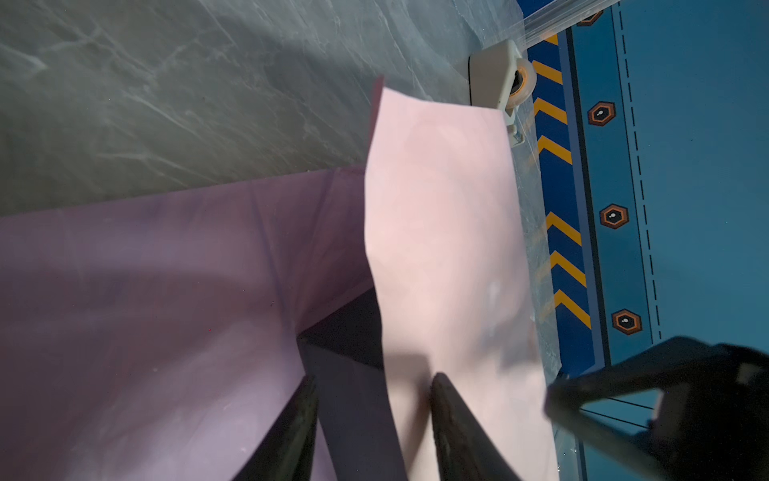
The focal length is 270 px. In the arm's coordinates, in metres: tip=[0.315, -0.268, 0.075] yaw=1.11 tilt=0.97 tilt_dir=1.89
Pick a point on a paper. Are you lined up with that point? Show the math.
Paper: pixel (428, 336)
Going straight down, the gripper lands at: (372, 392)
Gap right in the image ~ 0.013 m
Gap up in the image ~ 0.018 m
Image right, in the arm's axes = (cos(yaw), sin(yaw)) = (cos(1.11), sin(1.11)) = (0.445, 0.896)
Image up, in the arm's axes = (-sin(yaw), cos(yaw)) = (-0.896, 0.445)
Move = gap right * image right + gap up * image up = 0.013 * (0.445, 0.896) + 0.018 * (-0.896, 0.445) = (-0.010, 0.020) m
Goal = tip + move = (0.315, -0.268) + (-0.010, 0.020) = (0.305, -0.248) m
Length of the move = sqrt((-0.010)**2 + 0.020**2) = 0.022 m
Lined up (within 0.02 m)? 0.022 >= 0.02, so no
